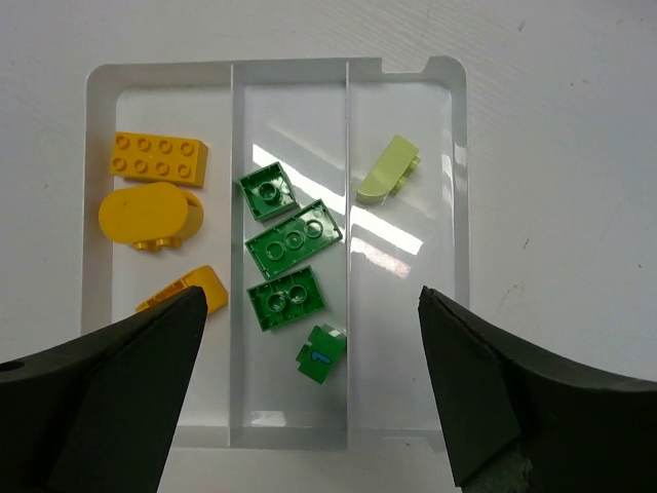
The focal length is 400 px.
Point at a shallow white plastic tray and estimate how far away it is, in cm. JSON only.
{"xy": [322, 117], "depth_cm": 30.3}
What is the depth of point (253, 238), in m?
0.289
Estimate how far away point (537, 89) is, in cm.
29.9
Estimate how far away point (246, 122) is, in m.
0.305
